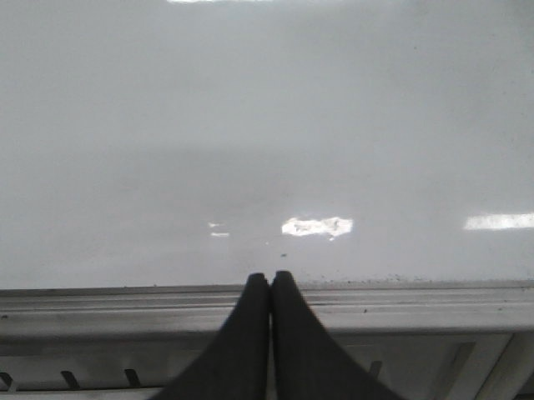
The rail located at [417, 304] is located 7.8 cm from the end effector's fingertips.
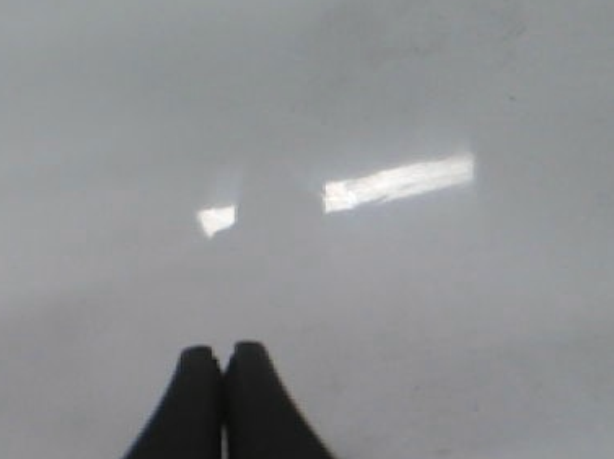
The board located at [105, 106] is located 10.2 cm from the end effector's fingertips.
